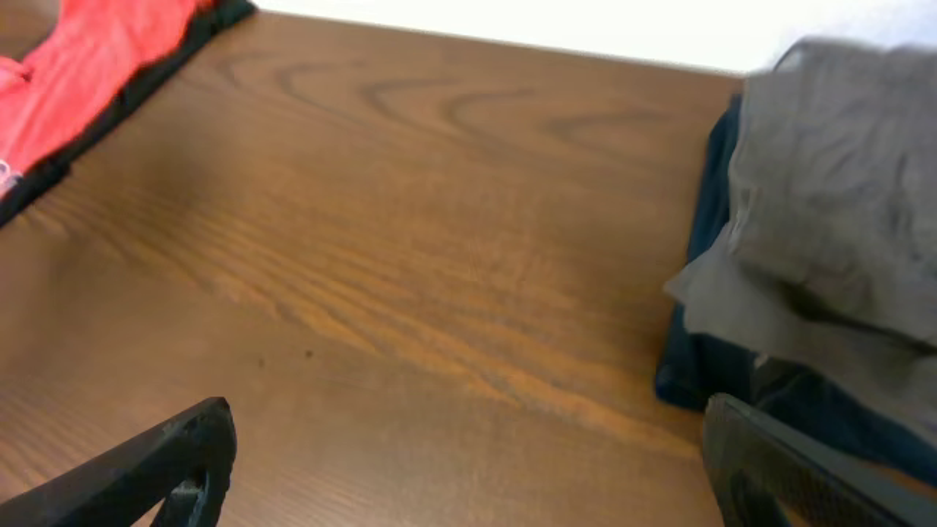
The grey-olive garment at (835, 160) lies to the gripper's right.
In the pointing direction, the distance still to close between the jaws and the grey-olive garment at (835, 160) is 9 in.
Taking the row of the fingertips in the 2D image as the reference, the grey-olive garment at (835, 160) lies above it.
